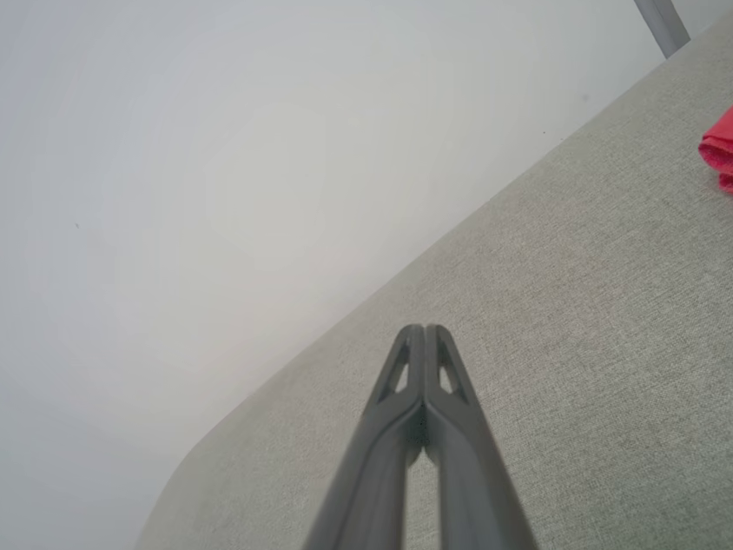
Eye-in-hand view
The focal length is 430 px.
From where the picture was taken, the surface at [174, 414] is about 0.634 m away.
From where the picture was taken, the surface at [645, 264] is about 0.205 m away.
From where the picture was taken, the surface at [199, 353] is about 0.579 m away.
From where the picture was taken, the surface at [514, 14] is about 0.419 m away.
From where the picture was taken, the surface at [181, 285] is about 0.536 m away.
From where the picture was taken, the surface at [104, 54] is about 0.422 m away.
